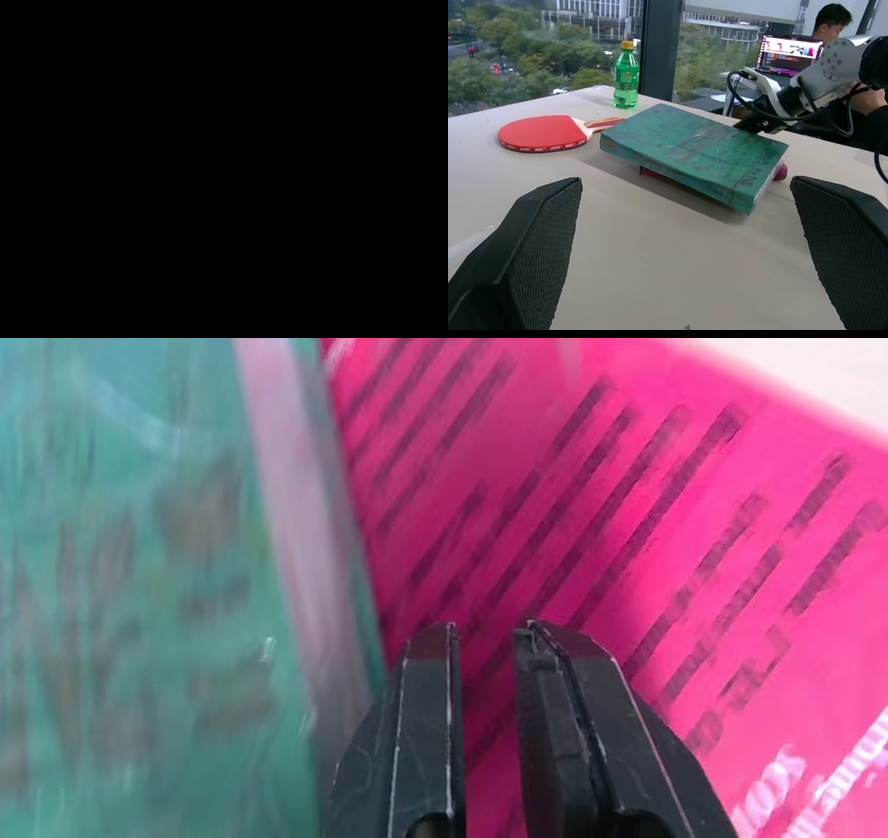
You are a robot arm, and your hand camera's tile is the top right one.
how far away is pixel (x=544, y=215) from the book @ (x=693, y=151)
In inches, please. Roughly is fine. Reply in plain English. The segment joining the book @ (x=693, y=151) and pixel (x=544, y=215) has a length of 13 in.
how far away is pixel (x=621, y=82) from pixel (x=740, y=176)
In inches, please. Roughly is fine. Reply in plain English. The segment joining pixel (x=740, y=176) and pixel (x=621, y=82) has a length of 16 in.
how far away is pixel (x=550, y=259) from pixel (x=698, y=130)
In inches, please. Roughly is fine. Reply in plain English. The segment joining pixel (x=698, y=130) and pixel (x=550, y=259) has a length of 16 in.
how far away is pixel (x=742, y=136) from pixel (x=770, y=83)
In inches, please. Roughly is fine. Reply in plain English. The segment joining pixel (x=770, y=83) and pixel (x=742, y=136) has a length of 3 in.
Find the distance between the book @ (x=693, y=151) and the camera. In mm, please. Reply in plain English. Measured from the camera, the book @ (x=693, y=151) is 404 mm away.
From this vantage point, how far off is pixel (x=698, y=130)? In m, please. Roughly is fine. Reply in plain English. Pixel (x=698, y=130) appears at a camera distance of 0.46 m.
